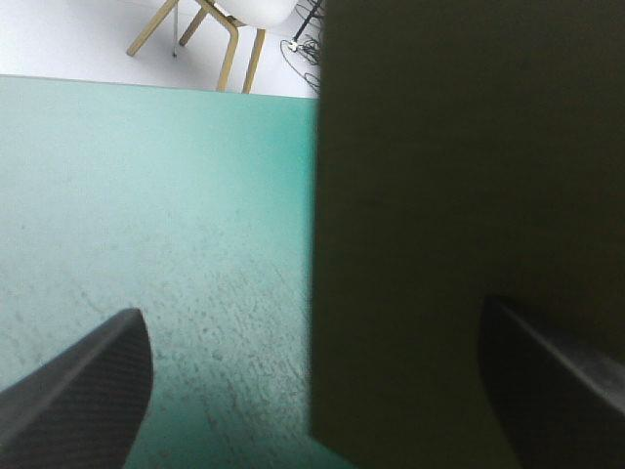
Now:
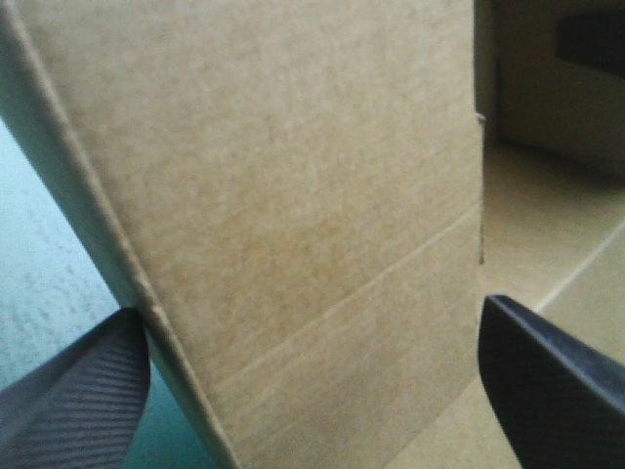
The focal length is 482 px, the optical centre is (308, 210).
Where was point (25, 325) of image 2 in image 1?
out of view
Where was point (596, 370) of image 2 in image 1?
on the gripper
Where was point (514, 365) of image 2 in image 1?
on the gripper
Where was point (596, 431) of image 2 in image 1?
on the gripper
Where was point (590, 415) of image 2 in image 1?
on the gripper
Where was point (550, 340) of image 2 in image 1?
on the gripper
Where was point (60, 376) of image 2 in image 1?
on the gripper
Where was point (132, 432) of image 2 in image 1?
on the gripper
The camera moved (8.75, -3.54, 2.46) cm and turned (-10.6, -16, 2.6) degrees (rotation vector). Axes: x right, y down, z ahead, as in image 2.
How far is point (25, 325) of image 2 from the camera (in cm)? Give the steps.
In image 1: out of view, so can't triangulate
Depth by eye ≈ 33.3 cm
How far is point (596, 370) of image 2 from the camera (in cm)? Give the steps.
In image 1: it moves with the camera, so can't triangulate
Depth by eye ≈ 8.2 cm
